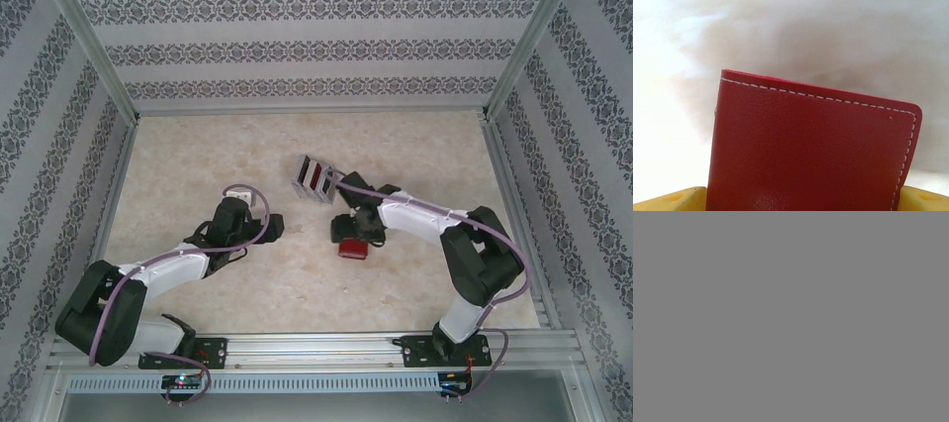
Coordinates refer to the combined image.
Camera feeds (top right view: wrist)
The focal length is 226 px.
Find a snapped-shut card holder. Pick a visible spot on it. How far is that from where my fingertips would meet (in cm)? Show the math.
Where the fingertips would meet: at (800, 197), depth ≈ 9.3 cm
Snapped-shut card holder: at (810, 144), depth ≈ 8.2 cm
Ahead = object depth - fingertip depth = 8.2 - 9.3 = -1.1 cm
Right of the fingertips ≈ 0.4 cm
Down from the fingertips ≈ -2.4 cm
Distance = sqrt(ahead^2 + right^2 + down^2) = sqrt((-1.1)^2 + 0.4^2 + (-2.4)^2) = 2.7 cm
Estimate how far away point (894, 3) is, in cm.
9.2
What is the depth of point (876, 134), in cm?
8.0
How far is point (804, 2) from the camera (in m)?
0.096
